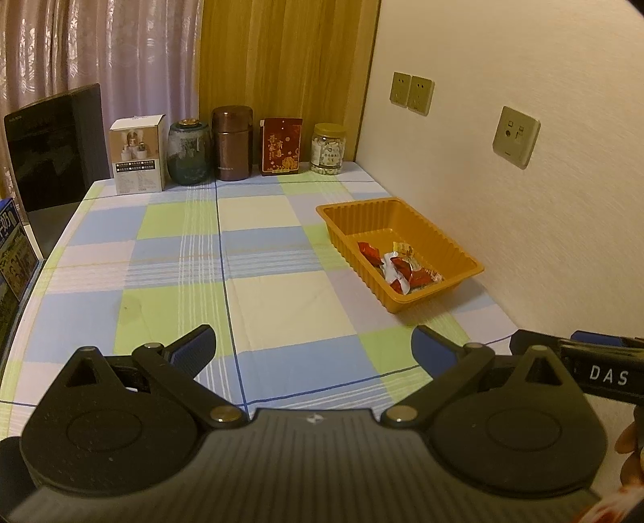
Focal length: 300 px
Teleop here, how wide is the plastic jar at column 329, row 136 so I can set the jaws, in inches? Roughly 4 in
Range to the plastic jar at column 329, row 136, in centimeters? Roughly 81 cm
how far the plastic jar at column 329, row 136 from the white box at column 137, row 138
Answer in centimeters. Roughly 52 cm
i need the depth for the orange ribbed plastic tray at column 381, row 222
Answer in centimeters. Roughly 65 cm
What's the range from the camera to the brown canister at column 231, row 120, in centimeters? Roughly 69 cm
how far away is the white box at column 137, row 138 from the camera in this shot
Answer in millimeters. Roughly 601 mm
